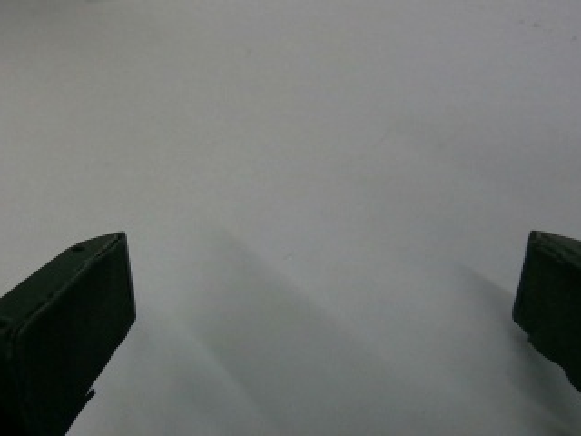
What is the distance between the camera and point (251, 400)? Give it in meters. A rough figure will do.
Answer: 0.10 m
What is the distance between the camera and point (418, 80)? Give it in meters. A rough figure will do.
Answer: 0.15 m
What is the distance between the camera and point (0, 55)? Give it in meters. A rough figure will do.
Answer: 0.21 m
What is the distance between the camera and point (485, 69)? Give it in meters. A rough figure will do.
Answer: 0.15 m
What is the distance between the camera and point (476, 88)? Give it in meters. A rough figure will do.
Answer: 0.14 m
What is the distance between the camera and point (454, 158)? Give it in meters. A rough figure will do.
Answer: 0.13 m
